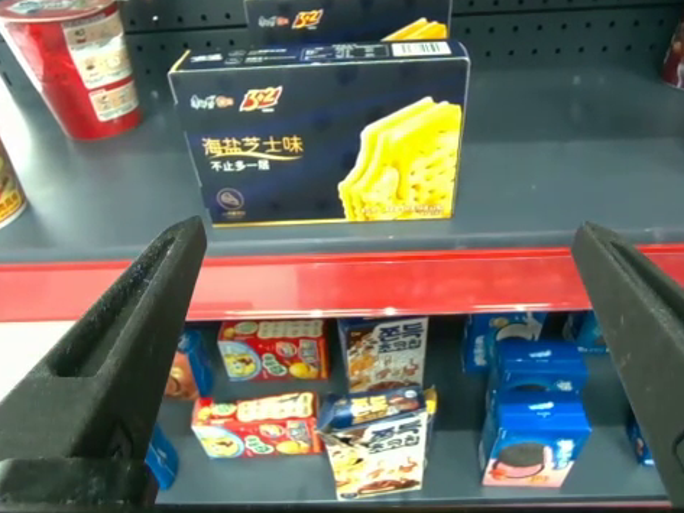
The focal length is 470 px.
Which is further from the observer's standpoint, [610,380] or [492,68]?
[610,380]

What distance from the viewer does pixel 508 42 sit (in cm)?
48.2

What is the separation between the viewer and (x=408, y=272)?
296mm

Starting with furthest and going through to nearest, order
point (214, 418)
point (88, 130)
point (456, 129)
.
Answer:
point (214, 418), point (88, 130), point (456, 129)

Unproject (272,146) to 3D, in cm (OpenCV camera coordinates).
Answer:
(-4.0, -6.3, 27.7)

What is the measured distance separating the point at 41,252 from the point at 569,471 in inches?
24.33

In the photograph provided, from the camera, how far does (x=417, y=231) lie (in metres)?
0.30

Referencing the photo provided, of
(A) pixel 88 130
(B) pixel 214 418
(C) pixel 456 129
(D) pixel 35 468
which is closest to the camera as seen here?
(D) pixel 35 468

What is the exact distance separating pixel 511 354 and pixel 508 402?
0.07 metres

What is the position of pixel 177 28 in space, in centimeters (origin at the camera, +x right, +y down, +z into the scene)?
(-16.9, -23.4, 49.4)

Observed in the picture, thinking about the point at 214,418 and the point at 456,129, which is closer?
the point at 456,129

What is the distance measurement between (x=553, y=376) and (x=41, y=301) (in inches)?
19.85

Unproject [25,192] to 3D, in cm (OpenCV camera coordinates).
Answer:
(-25.1, -5.0, 38.2)

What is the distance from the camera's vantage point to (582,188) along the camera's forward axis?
33.1 cm

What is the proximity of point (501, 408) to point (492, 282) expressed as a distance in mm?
275

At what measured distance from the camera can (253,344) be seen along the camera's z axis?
0.65m

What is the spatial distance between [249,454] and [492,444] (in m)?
0.30

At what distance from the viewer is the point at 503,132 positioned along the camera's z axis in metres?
0.40

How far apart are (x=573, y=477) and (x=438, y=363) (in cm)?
21.9

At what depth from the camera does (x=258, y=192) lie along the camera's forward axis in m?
0.30

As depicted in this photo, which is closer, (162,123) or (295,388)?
(162,123)

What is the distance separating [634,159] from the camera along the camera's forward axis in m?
0.36

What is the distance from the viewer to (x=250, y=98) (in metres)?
0.26
